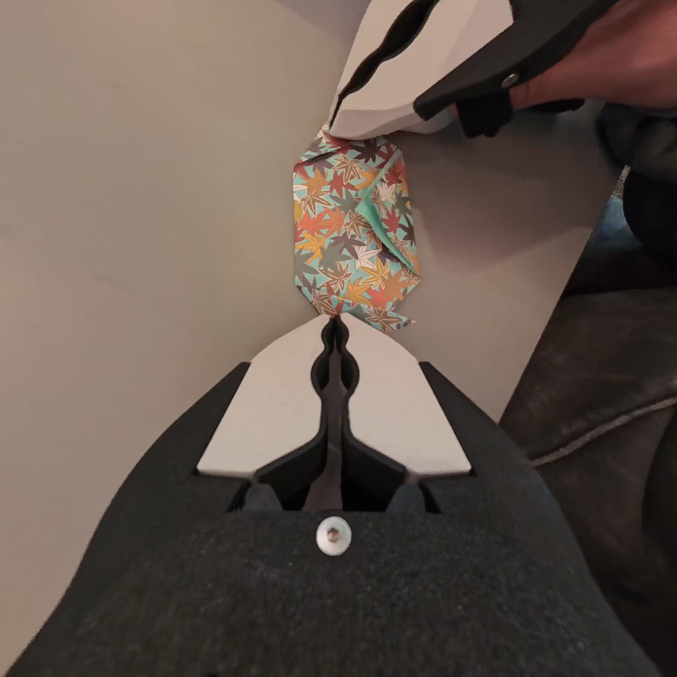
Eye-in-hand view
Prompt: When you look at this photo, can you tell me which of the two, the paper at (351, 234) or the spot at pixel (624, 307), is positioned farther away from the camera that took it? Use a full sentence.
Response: In terms of distance to the camera, between the paper at (351, 234) and the spot at pixel (624, 307) the larger belongs to the spot at pixel (624, 307).

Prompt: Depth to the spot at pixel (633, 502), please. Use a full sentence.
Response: Looking through the camera, the spot at pixel (633, 502) is about 14.9 cm away.

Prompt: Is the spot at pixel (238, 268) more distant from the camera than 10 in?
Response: no

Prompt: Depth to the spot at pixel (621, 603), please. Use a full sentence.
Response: The camera is separated from the spot at pixel (621, 603) by 14.4 cm.

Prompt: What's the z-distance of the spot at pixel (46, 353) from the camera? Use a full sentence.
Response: The z-distance from the camera to the spot at pixel (46, 353) is 14.1 cm.

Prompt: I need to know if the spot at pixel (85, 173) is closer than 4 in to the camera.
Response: no

